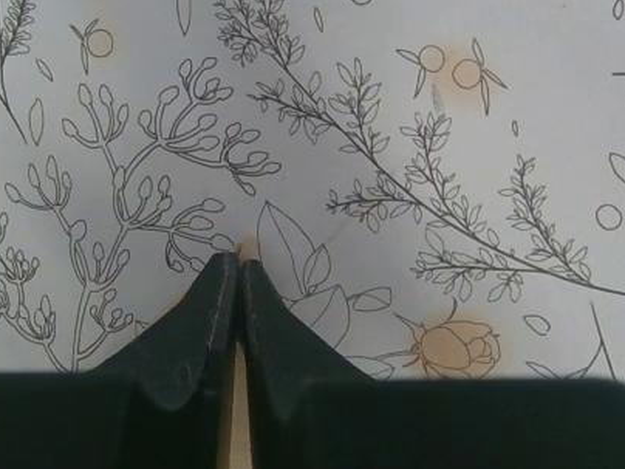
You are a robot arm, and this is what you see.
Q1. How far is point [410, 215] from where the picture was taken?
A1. 0.152 metres

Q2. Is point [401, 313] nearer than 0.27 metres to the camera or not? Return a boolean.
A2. true

